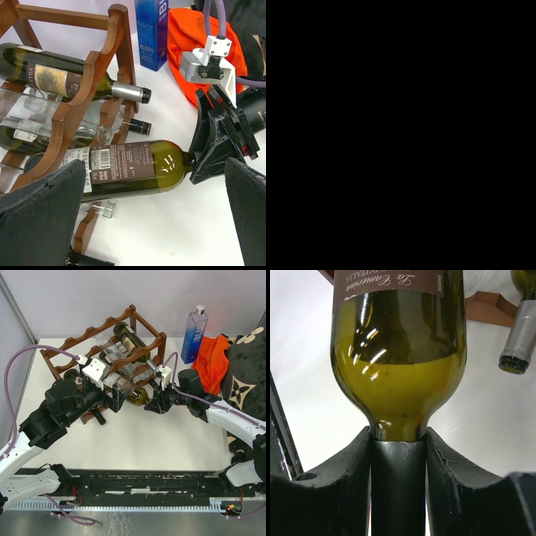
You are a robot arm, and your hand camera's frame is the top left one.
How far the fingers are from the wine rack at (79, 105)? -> approximately 19.2 centimetres
